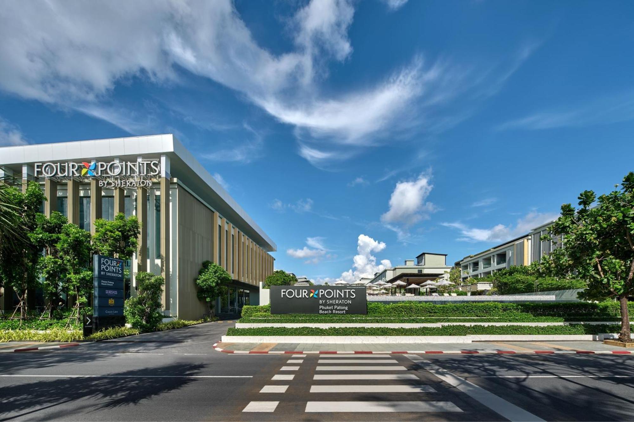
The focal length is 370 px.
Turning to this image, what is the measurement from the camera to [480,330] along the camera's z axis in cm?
2102

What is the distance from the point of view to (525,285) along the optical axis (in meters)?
52.3

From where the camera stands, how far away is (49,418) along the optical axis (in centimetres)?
779

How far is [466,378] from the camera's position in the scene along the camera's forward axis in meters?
11.3

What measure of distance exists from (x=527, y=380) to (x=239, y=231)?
1976 inches

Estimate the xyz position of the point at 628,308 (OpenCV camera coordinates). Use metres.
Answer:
(20.09, 6.28, 24.16)

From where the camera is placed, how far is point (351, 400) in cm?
879

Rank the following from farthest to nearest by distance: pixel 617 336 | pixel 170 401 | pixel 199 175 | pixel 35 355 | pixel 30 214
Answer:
pixel 199 175 > pixel 30 214 > pixel 617 336 > pixel 35 355 > pixel 170 401

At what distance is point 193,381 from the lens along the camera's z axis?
36.2 feet

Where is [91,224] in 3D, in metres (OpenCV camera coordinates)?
(-20.08, 1.24, 33.28)

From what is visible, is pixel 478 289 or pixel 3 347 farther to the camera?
pixel 478 289

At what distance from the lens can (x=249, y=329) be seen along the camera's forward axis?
68.9 feet

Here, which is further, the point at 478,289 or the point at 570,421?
the point at 478,289

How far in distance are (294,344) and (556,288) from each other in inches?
1583

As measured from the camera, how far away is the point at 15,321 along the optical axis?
83.5 ft

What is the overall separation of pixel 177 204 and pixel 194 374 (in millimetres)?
24150

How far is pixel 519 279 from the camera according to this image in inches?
2109

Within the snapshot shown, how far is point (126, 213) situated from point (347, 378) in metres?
29.8

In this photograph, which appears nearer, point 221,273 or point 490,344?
point 490,344

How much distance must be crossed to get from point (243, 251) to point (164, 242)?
2778cm

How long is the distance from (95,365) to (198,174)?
86.5 ft

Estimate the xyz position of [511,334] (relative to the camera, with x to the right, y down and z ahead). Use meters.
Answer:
(10.89, 6.93, 20.94)

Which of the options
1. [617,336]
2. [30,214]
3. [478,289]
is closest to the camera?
[617,336]
